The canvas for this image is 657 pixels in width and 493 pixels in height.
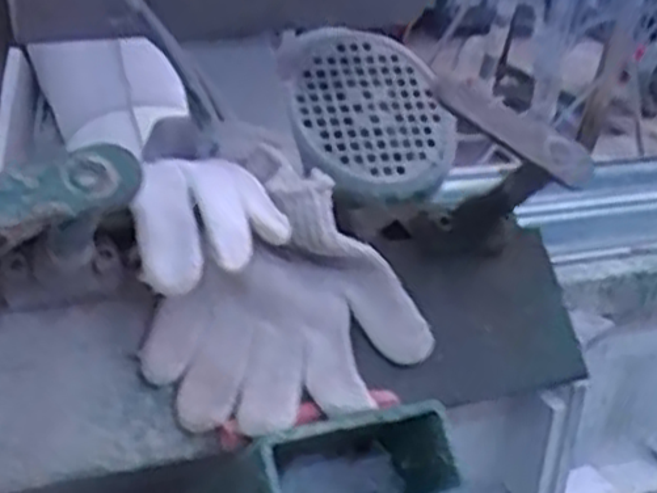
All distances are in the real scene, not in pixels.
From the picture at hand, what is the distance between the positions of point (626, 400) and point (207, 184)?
108.9cm

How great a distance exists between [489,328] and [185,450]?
0.198m

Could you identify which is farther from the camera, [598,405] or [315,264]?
[598,405]

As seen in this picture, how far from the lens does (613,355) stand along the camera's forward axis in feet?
4.291

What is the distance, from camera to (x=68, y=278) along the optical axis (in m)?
0.442

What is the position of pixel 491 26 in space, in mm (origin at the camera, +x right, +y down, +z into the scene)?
(495, -668, 2800)

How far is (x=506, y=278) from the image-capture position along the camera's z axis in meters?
0.554

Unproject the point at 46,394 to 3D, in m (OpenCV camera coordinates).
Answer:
(-0.134, 0.070, 0.435)

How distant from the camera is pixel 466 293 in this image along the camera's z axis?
0.551 metres

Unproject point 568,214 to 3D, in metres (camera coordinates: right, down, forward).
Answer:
(0.354, -0.047, 1.360)

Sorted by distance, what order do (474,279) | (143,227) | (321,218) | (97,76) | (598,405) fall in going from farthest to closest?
(598,405) → (97,76) → (474,279) → (321,218) → (143,227)

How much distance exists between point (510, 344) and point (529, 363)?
1.6 cm

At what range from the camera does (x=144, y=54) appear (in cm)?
115.3

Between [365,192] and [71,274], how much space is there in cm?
23.4

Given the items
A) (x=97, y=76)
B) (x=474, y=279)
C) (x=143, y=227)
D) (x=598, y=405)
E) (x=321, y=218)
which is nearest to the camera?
(x=143, y=227)

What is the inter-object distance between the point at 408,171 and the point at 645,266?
2.340 ft

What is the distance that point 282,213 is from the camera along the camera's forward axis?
47.5 cm

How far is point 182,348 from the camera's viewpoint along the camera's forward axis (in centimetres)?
46.0

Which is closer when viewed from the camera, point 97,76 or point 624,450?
point 97,76

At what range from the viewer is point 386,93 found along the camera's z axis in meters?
0.642

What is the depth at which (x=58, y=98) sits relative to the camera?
1.244 metres

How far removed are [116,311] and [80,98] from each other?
82.1 centimetres
